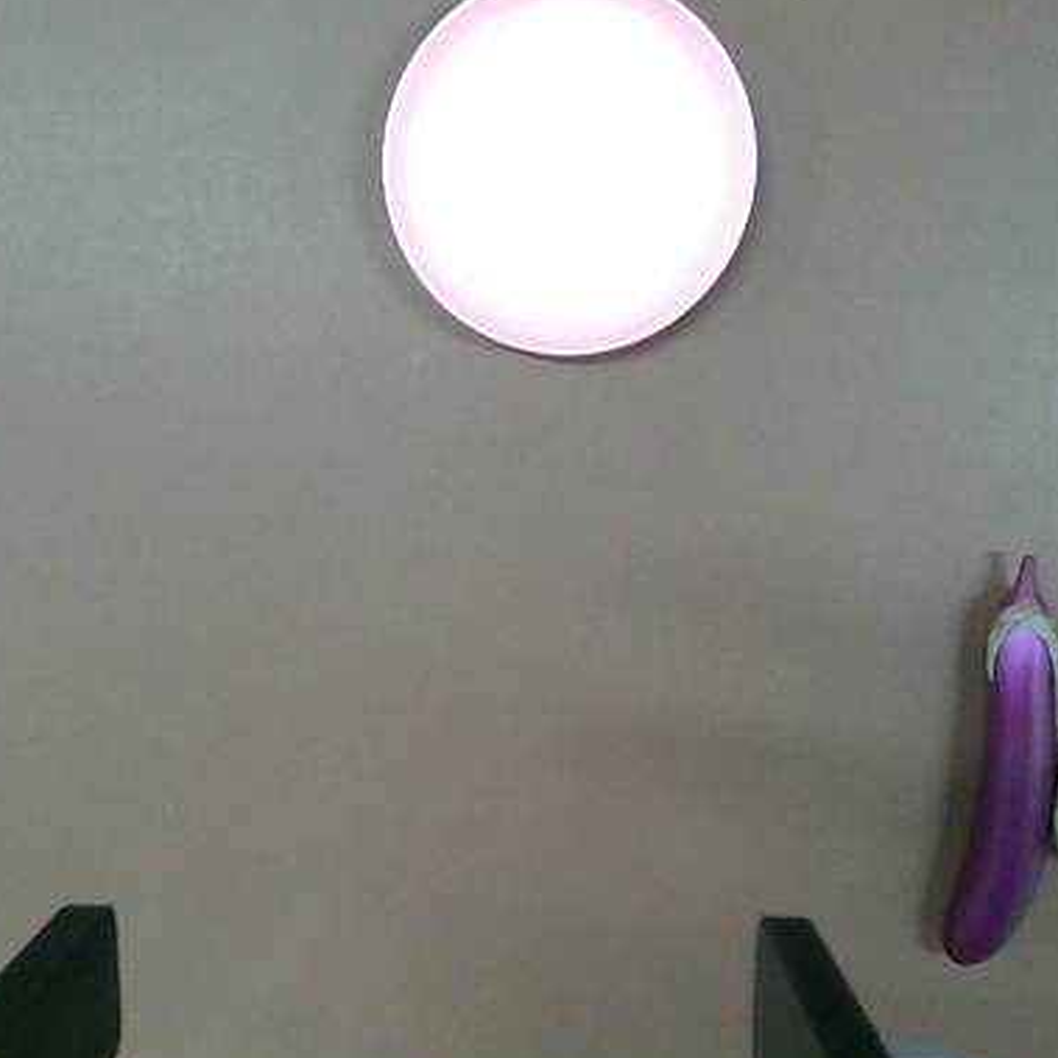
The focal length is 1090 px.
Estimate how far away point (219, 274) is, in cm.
60.7
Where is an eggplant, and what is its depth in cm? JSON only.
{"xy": [1006, 766], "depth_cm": 61.8}
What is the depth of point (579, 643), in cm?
64.1
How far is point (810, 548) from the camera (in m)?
0.63
